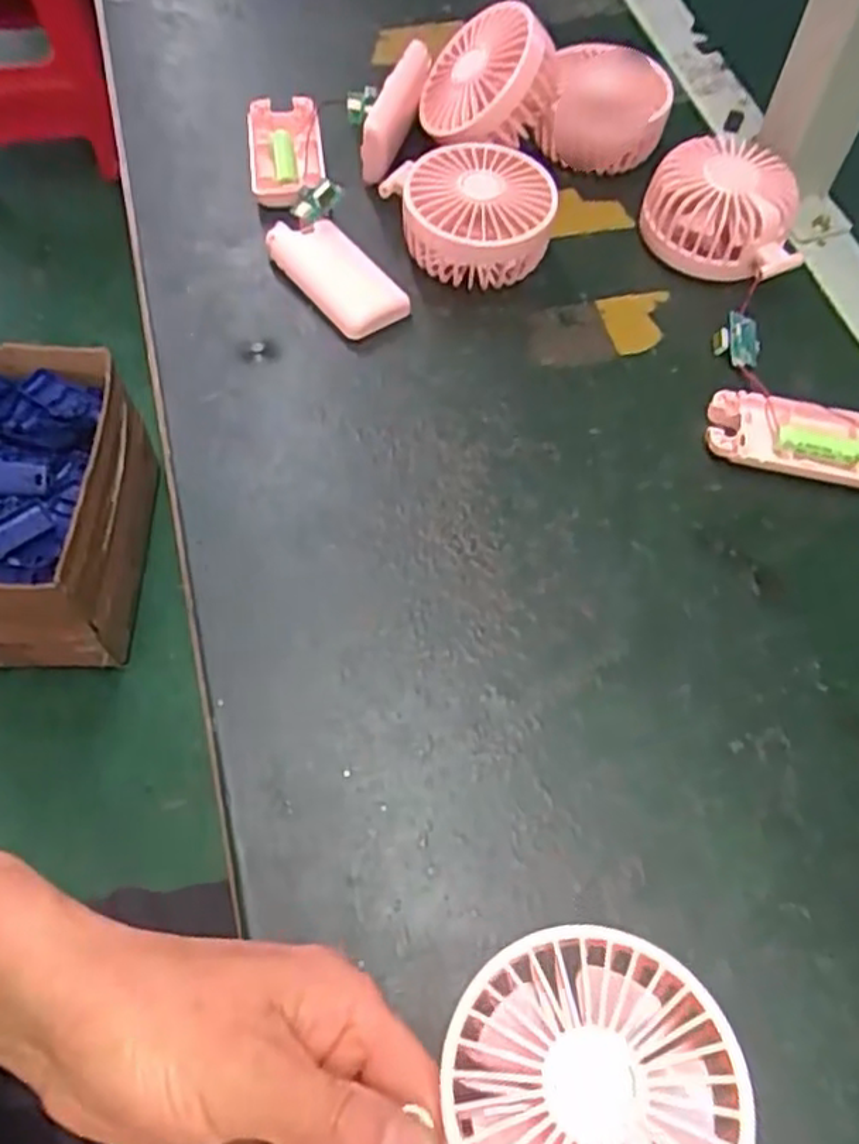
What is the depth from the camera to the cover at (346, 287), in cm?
48.0
